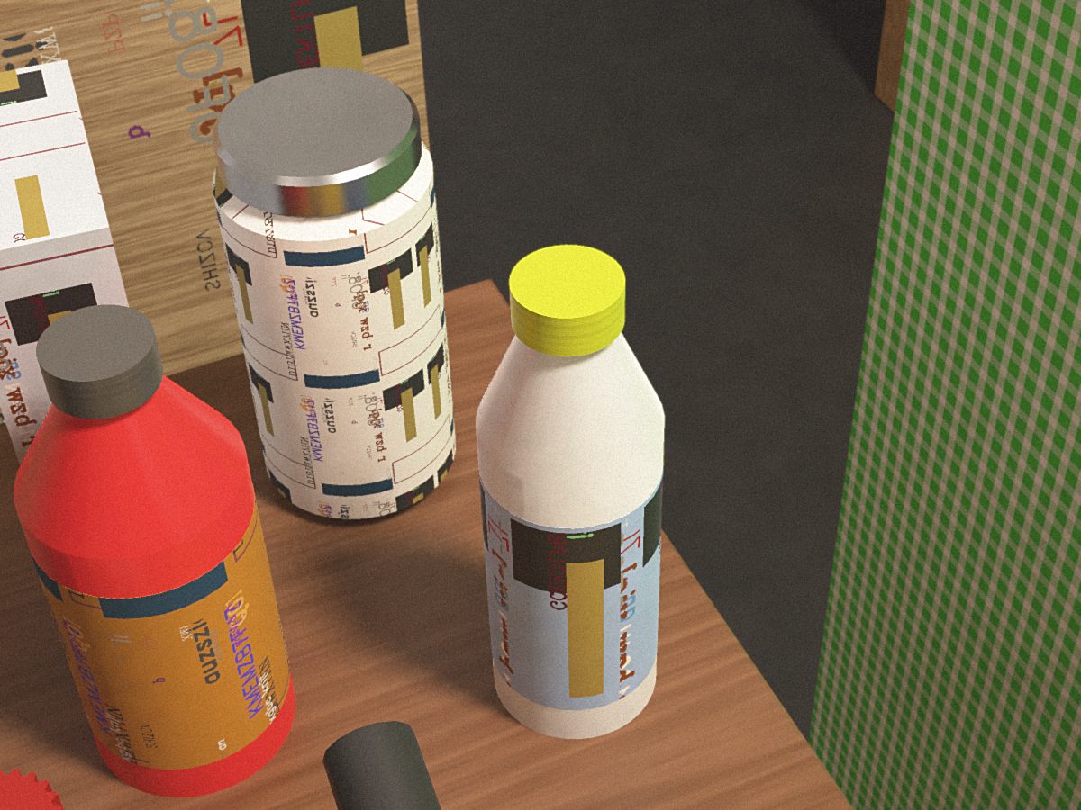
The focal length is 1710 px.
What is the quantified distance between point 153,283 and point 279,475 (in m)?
0.19

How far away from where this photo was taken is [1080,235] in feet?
2.16

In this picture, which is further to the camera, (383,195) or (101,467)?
(383,195)

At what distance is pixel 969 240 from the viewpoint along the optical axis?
2.402 ft

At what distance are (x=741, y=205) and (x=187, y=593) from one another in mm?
1493

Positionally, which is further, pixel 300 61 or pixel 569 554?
pixel 300 61

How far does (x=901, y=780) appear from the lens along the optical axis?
0.97 meters

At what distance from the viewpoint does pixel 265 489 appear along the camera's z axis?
618 mm

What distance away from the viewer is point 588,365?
44.6 centimetres

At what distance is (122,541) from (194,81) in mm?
305

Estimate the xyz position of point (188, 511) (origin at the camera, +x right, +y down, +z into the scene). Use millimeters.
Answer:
(-93, 28, 453)

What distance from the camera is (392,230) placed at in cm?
52.3

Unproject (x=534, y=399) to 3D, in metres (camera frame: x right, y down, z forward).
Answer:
(-0.002, -0.002, 0.451)

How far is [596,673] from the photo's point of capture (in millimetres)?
514

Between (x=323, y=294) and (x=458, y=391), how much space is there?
0.13 meters

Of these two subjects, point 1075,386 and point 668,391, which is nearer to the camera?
point 1075,386

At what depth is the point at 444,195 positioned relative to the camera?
1.93 m

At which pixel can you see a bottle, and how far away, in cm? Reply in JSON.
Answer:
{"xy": [571, 501], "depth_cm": 46.1}
